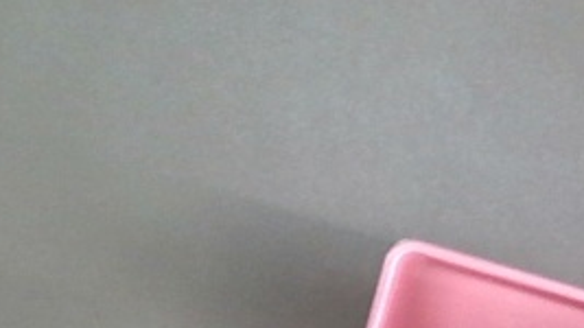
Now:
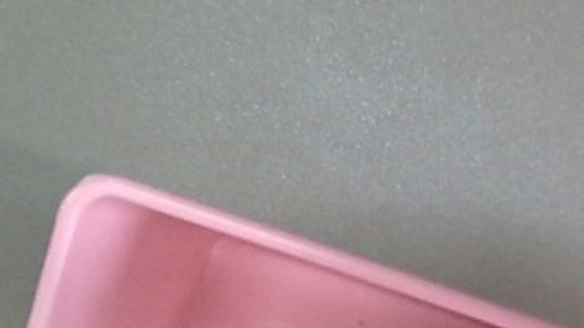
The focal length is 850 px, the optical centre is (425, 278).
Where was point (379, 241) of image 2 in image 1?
[521, 262]
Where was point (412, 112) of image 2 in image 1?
[540, 178]
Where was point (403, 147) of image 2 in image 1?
[535, 201]
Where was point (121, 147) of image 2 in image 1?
[350, 207]
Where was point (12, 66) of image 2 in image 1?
[276, 157]
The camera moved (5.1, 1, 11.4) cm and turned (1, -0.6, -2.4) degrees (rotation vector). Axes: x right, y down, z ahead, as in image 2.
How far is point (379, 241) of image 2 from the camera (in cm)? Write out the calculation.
Match in image 1: (521, 262)
Lens distortion: small
With the camera's turn undone = (521, 262) rotated by (-1, 0.6, 2.4) degrees = (530, 281)
Disparity in x = 530 - 379 = 151 px
Pixels from centre = 530 - 425 = 105 px
Depth = (focal length × move right - pixels from centre × move ahead) / disparity = (850 × 5.1 - 105 × 11.4) / 151 = (4335 - 1197) / 151 = 3138 / 151 = 20.8 cm
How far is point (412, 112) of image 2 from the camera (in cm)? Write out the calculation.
Match in image 1: (540, 178)
Lens distortion: small
With the camera's turn undone = (540, 178) rotated by (-1, 0.6, 2.4) degrees = (553, 198)
Disparity in x = 553 - 412 = 141 px
Pixels from centre = 553 - 425 = 128 px
Depth = (focal length × move right - pixels from centre × move ahead) / disparity = (850 × 5.1 - 128 × 11.4) / 141 = (4335 - 1459.2) / 141 = 2875.8 / 141 = 20.4 cm
